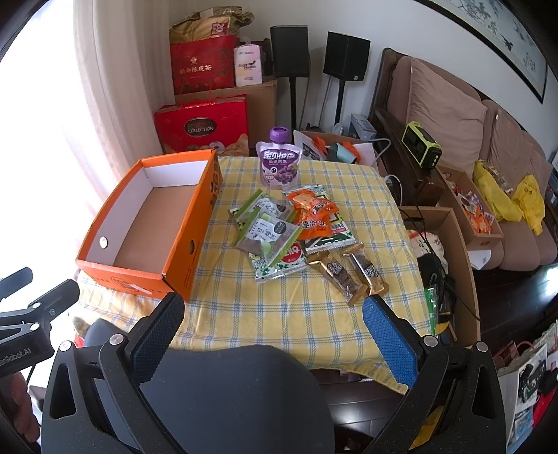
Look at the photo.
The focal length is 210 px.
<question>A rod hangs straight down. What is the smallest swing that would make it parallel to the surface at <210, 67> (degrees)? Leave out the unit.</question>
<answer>1</answer>
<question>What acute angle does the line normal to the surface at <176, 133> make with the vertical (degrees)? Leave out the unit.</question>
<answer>89</answer>
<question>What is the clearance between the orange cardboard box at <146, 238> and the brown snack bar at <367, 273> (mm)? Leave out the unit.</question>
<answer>199</answer>
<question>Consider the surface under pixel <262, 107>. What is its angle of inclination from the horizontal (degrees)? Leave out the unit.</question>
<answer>89</answer>
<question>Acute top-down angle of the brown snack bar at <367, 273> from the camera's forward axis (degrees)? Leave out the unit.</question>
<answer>21</answer>
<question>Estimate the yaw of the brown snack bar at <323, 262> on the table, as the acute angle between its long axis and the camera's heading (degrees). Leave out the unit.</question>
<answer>41</answer>
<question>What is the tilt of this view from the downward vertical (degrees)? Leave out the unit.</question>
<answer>40</answer>
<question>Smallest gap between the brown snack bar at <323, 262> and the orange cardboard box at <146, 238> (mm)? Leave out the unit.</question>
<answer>146</answer>
